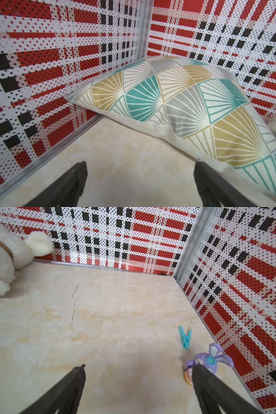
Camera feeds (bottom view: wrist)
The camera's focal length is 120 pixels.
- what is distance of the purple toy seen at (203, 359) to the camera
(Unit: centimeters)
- Approx. 20.0 cm
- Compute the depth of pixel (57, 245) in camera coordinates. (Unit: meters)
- Approx. 0.426 m
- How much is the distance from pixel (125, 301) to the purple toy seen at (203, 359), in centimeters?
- Approx. 23.6 cm
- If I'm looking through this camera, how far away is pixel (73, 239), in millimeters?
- Approx. 423 mm
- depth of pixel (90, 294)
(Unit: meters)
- Approx. 0.339 m
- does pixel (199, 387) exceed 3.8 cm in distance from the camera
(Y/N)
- Y
